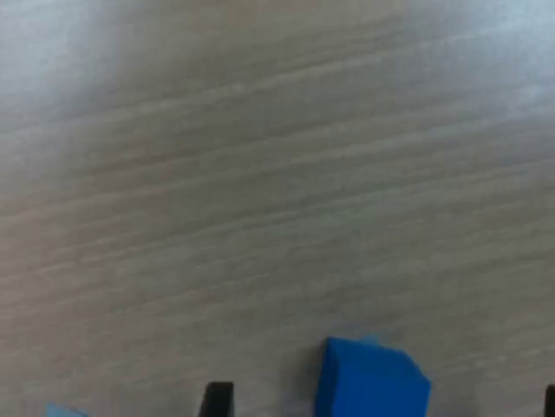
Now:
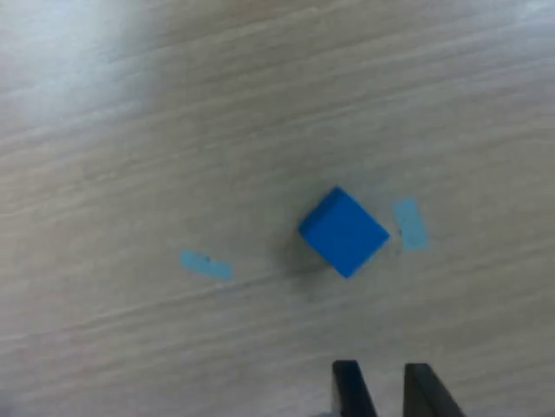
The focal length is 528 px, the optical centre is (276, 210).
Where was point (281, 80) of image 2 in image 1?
[193, 175]
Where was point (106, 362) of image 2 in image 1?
out of view
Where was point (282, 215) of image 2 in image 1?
[190, 358]
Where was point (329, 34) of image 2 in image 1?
[259, 117]
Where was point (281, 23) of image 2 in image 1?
[194, 100]
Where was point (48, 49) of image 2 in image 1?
out of view
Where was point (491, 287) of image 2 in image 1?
out of view
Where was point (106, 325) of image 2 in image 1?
out of view
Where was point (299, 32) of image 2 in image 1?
[218, 114]
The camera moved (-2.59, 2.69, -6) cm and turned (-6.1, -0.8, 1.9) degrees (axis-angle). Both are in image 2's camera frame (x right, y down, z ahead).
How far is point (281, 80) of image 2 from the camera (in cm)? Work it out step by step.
In image 1: (193, 175)
Lens distortion: small
With the camera's turn undone = (193, 175) rotated by (6.1, 0.8, -1.9) degrees = (197, 121)
Shift in x = 197 − 281 = -84 px
Pixels from centre = 197 − 276 = -79 px
Depth = (focal length × move right − pixels from centre × move ahead) ÷ shift = (528 × (-2.59) − (-79) × (-6)) ÷ (-84) = (-1367.52 − 474) ÷ (-84) = -1841.52 ÷ (-84) = 21.9 cm
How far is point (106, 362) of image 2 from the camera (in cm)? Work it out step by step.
In image 1: out of view, so can't triangulate
Depth by eye ≈ 24.2 cm
